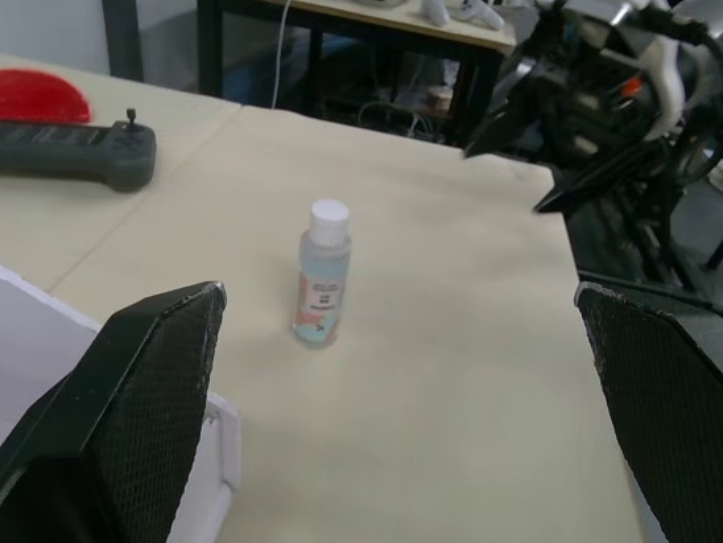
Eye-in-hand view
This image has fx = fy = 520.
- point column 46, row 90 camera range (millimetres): 533
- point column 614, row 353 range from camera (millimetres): 90
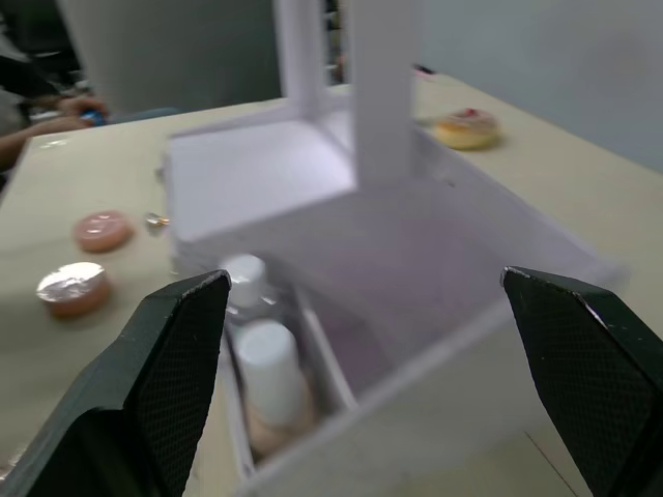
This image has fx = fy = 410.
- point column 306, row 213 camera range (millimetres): 237
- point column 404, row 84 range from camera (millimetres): 212
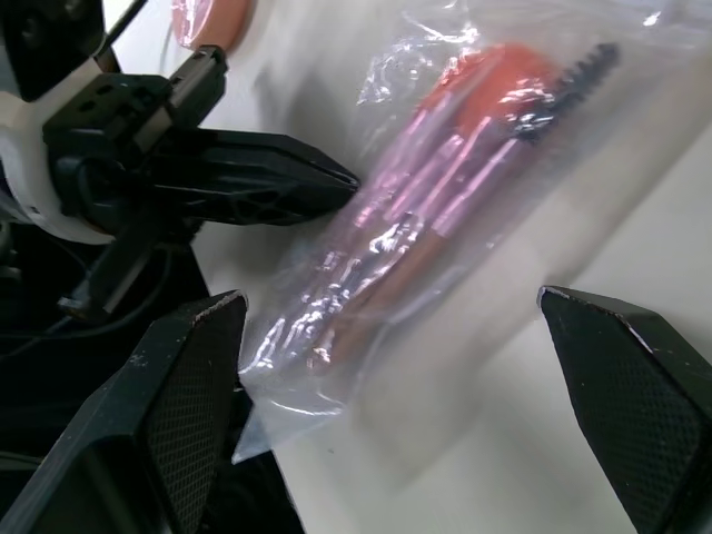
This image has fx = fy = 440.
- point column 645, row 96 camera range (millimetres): 87
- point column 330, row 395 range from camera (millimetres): 150
